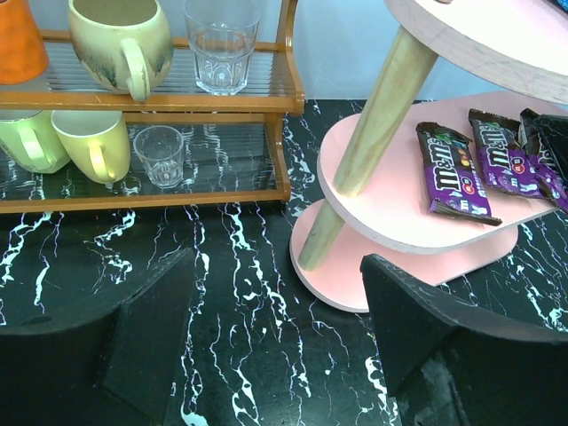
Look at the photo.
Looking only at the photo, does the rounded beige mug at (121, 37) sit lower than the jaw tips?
no

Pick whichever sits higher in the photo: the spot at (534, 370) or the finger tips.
the finger tips

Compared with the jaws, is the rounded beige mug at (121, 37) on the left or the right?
left

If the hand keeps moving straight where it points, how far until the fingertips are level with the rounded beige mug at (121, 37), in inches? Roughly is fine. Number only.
10

